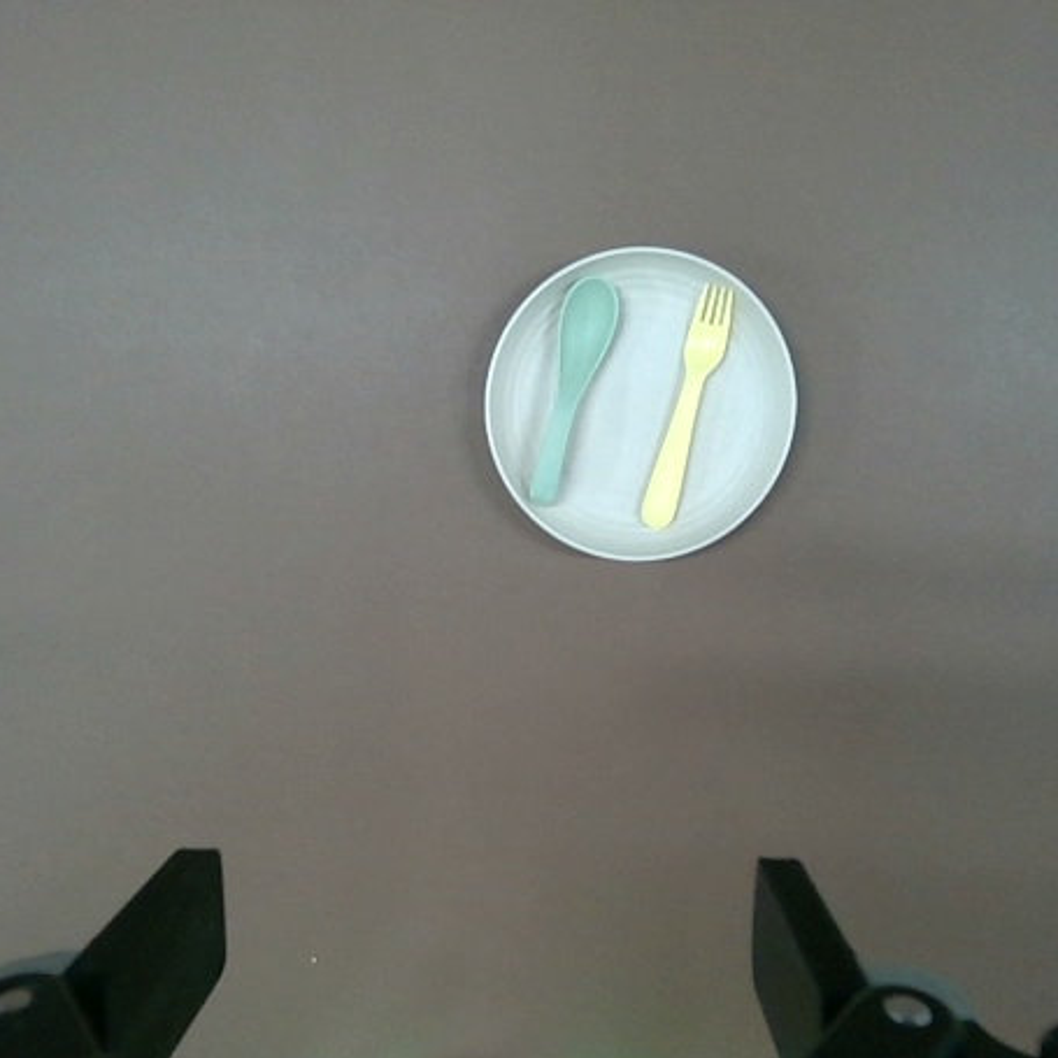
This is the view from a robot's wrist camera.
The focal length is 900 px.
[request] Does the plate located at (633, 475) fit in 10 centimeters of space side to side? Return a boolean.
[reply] False
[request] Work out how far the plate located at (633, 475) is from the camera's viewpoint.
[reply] 60.4 centimeters.
